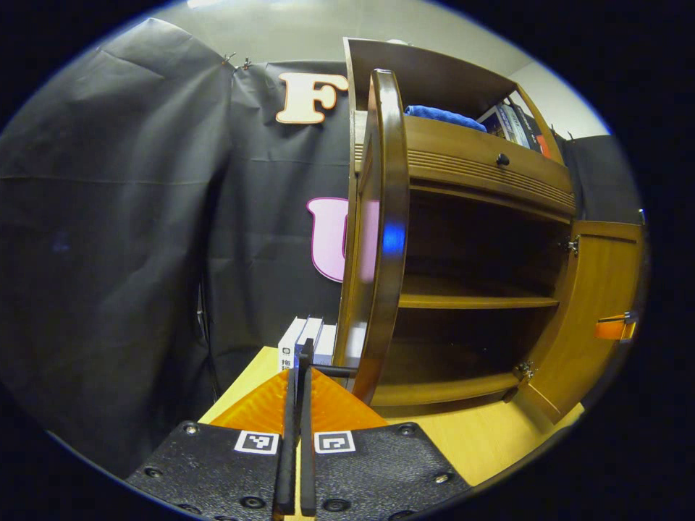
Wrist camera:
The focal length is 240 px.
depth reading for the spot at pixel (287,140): 65.3 cm
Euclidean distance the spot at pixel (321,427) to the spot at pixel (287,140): 80.8 cm
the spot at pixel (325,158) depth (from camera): 69.0 cm
